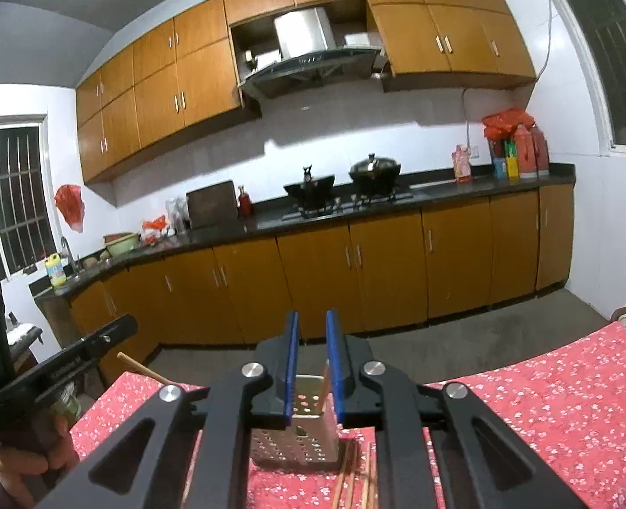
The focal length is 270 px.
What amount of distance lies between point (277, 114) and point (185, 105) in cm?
65.5

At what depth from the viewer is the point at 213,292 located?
5.017ft

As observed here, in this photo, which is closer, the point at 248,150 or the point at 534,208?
the point at 534,208

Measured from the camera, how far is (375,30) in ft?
3.979

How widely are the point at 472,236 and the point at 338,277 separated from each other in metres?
0.763

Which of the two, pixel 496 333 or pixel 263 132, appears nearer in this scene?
pixel 496 333

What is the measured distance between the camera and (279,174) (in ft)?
6.038

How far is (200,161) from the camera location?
73.81 inches

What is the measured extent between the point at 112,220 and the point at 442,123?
9.537 ft

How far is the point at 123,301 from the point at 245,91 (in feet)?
5.177

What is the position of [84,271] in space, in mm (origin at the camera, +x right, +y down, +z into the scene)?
(-1685, 130, 1451)

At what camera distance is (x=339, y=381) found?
7.3cm

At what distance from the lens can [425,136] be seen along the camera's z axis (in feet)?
5.378

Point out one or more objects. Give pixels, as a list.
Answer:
- chopstick (325, 389)

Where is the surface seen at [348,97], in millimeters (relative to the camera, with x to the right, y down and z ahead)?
(244, -1082, 1629)

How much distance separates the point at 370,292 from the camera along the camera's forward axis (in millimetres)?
1422

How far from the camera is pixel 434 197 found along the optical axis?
4.161 feet

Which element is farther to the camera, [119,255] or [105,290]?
[119,255]
